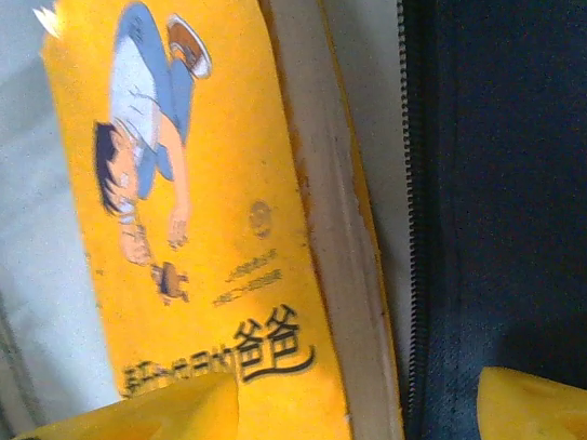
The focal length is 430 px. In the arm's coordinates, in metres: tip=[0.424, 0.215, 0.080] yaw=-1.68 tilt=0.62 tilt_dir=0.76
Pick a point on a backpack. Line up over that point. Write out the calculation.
Backpack: at (541, 188)
Spot straight below the gripper: (389, 364)
Error right in the image ≈ 0.035 m
Error up in the image ≈ 0.044 m
Image right, in the arm's axes = (cos(yaw), sin(yaw)) = (cos(-1.68), sin(-1.68)) = (-0.109, -0.994)
Image up, in the arm's axes = (-sin(yaw), cos(yaw)) = (0.994, -0.109)
Move = error right × image right + error up × image up = 0.035 × (-0.109, -0.994) + 0.044 × (0.994, -0.109) = (0.040, -0.040) m
Goal = tip + move = (0.424, 0.215) + (0.040, -0.040) = (0.464, 0.175) m
Length of the move = √(0.040² + (-0.040)²) = 0.057 m
Lined up before moving (within 0.02 m)? 0.057 ≥ 0.02, so no
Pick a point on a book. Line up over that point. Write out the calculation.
Book: at (195, 242)
Spot straight below the gripper: (389, 364)
Error right in the image ≈ -0.064 m
Error up in the image ≈ 0.030 m
Image right, in the arm's axes = (cos(yaw), sin(yaw)) = (cos(-1.68), sin(-1.68)) = (-0.109, -0.994)
Image up, in the arm's axes = (-sin(yaw), cos(yaw)) = (0.994, -0.109)
Move = error right × image right + error up × image up = -0.064 × (-0.109, -0.994) + 0.030 × (0.994, -0.109) = (0.037, 0.060) m
Goal = tip + move = (0.424, 0.215) + (0.037, 0.060) = (0.461, 0.275) m
Length of the move = √(0.037² + 0.060²) = 0.070 m
Lined up before moving (within 0.02 m)? 0.070 ≥ 0.02, so no
